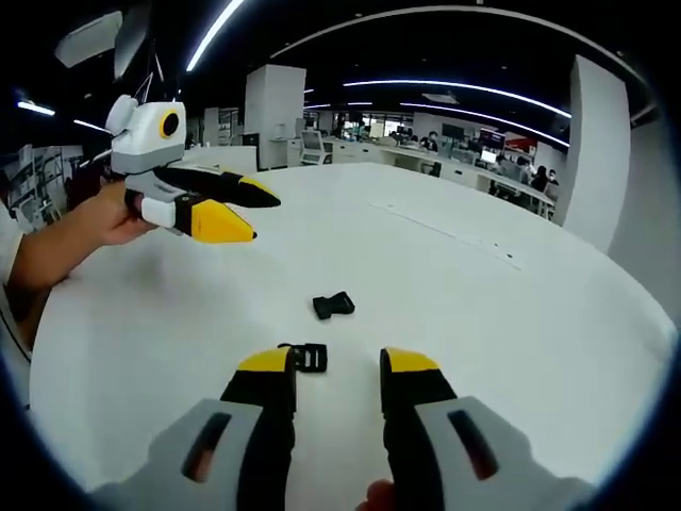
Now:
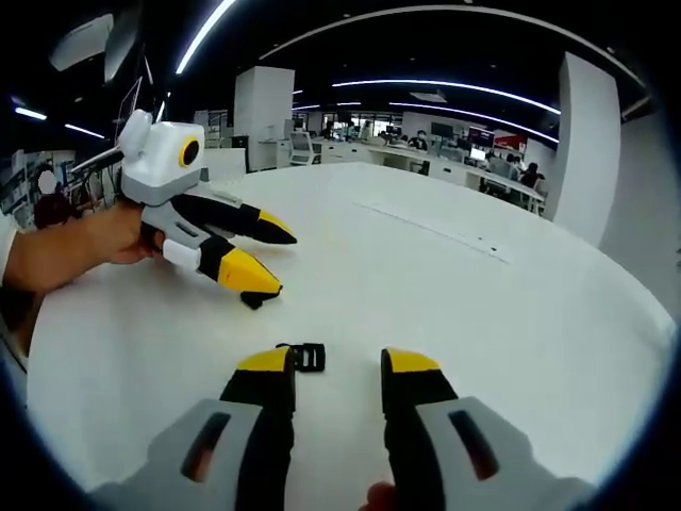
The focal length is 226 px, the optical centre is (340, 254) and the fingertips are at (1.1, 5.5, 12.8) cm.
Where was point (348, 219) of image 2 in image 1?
[358, 220]
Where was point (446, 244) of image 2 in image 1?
[456, 247]
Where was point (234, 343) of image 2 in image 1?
[237, 343]
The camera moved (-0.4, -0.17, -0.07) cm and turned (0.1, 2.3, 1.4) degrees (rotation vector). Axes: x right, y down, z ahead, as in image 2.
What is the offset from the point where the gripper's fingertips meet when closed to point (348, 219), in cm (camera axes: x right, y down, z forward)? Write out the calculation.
In image 1: (358, 220)
Lens distortion: small
Without the rotation = (358, 220) rotated by (-0.1, -2.3, -1.4) degrees = (348, 220)
Shift in y = 220 - 219 = 1 px, too small to triangulate
Depth by eye ≈ 34.1 cm
Right of the camera = (x - centre x) × depth / focal length = (348 - 340) × 34.1 / 226 = 1.2 cm
Down from the camera = (y - centre y) × depth / focal length = (219 - 254) × 34.1 / 226 = -5.3 cm
From the fingertips = (right, down, depth) - fingertips = (1.2, -5.3, 34.1) - (1.1, 5.5, 12.8) = (0.1, -10.8, 21.3) cm
Would the fingertips close on that exact spot? no
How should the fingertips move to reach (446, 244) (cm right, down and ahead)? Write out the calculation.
In image 1: (456, 247)
Lens distortion: small
Without the rotation = (456, 247) rotated by (-0.1, -2.3, -1.4) degrees = (445, 245)
Shift in x = 445 - 446 = -1 px, too small to triangulate
Depth by eye ≈ 29.1 cm
Right of the camera ≈ 14.9 cm
Down from the camera ≈ -1.5 cm
From the fingertips = (right, down, depth) - fingertips = (14.9, -1.5, 29.1) - (1.1, 5.5, 12.8) = (13.8, -7.0, 16.3) cm
Would the fingertips close on that exact spot? no
